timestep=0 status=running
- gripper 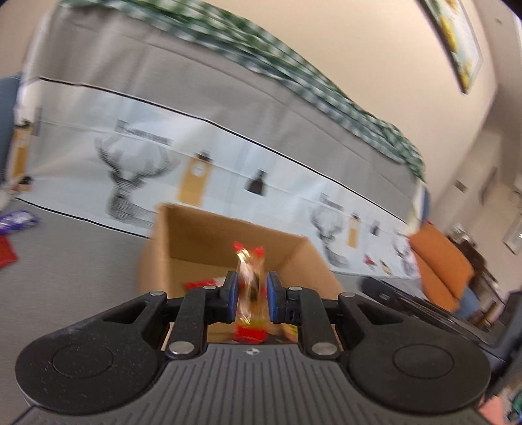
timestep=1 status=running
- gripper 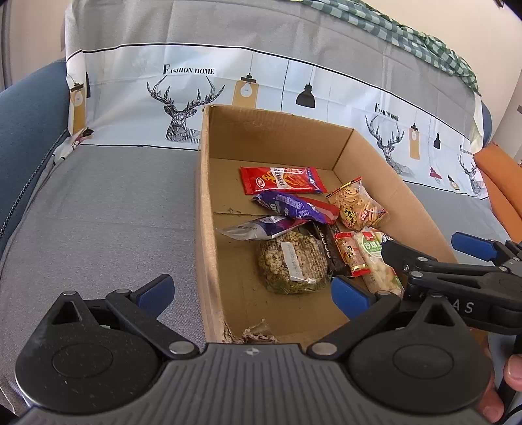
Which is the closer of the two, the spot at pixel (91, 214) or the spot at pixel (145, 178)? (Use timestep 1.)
the spot at pixel (91, 214)
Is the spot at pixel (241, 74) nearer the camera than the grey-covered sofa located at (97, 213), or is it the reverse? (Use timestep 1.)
the grey-covered sofa located at (97, 213)
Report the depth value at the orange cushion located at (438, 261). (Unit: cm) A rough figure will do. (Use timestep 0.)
roughly 103 centimeters
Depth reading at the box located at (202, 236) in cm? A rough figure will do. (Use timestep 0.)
roughly 37 centimeters
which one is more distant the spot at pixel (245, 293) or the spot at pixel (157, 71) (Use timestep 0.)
the spot at pixel (157, 71)
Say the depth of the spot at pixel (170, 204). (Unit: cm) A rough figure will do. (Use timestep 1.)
roughly 37 centimeters
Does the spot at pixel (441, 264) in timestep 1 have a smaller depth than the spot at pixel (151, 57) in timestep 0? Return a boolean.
true
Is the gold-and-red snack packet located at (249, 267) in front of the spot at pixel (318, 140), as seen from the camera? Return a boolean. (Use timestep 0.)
true
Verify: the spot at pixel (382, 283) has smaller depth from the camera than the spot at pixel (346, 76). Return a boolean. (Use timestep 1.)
true
